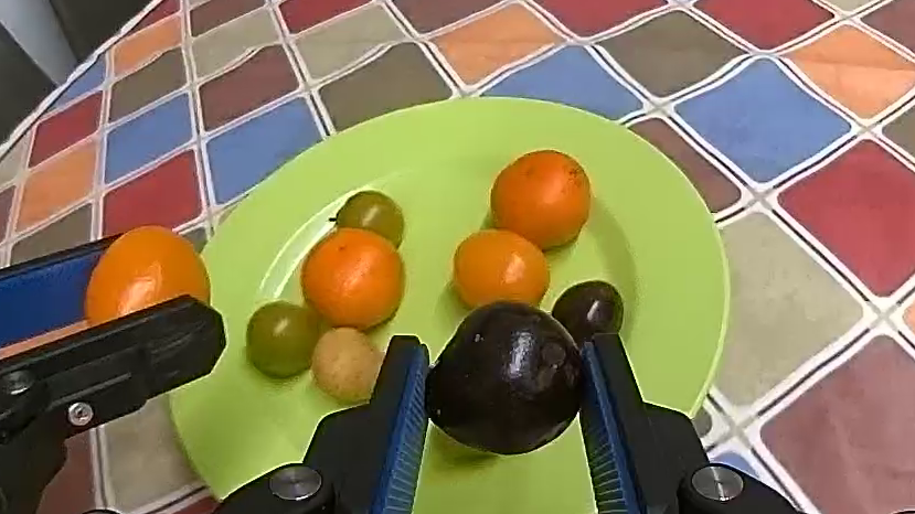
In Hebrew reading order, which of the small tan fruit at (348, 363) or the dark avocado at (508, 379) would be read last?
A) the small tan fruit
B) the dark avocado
A) the small tan fruit
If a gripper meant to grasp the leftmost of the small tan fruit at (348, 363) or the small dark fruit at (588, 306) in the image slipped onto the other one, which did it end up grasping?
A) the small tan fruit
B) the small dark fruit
B) the small dark fruit
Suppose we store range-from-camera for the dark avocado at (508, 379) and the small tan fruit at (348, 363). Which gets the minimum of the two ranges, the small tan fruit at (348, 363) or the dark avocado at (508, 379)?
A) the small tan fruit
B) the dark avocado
B) the dark avocado
